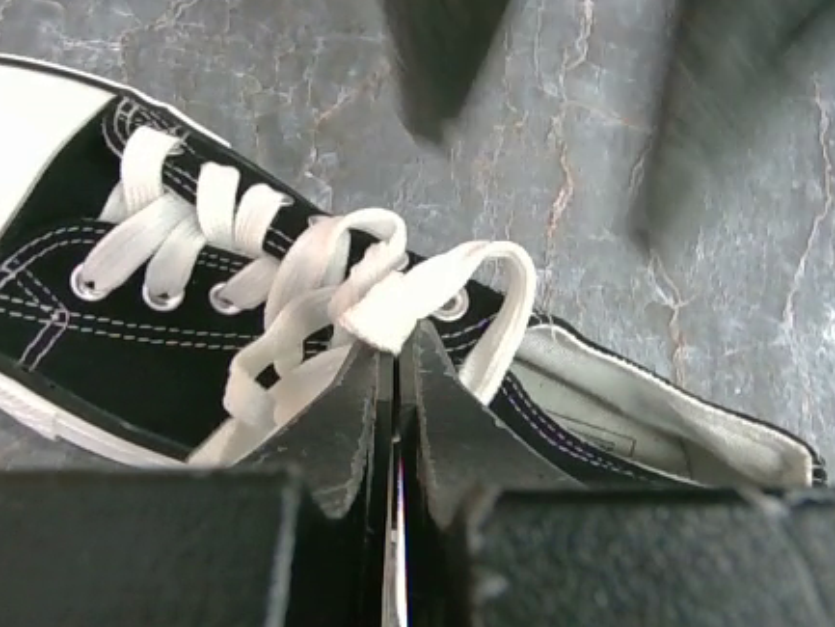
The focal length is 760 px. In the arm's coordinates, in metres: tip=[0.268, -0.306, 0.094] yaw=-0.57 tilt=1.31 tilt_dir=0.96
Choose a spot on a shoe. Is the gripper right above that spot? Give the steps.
Shoe: at (134, 290)
Going straight down, the gripper lands at: (355, 422)
Error right in the picture ~ -0.060 m
Error up in the picture ~ 0.021 m
Picture right, in the arm's axes = (cos(yaw), sin(yaw)) = (cos(-0.57), sin(-0.57)) = (0.842, -0.540)
Picture up, in the arm's axes = (-sin(yaw), cos(yaw)) = (0.540, 0.842)
Move = error right * picture right + error up * picture up = -0.060 * (0.842, -0.540) + 0.021 * (0.540, 0.842) = (-0.039, 0.050) m
Goal = tip + move = (0.268, -0.306) + (-0.039, 0.050) = (0.229, -0.256) m
Distance to move = sqrt((-0.039)**2 + 0.050**2) = 0.063 m
Lined up (within 0.02 m)? 0.063 >= 0.02, so no
